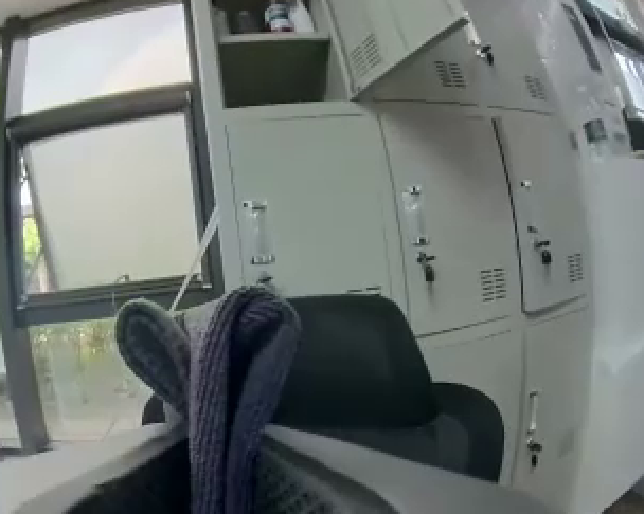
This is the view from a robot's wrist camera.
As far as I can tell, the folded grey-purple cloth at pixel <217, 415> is 8.1cm from the camera.
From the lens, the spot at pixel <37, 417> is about 95.2cm away.
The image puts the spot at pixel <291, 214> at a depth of 56.9cm.
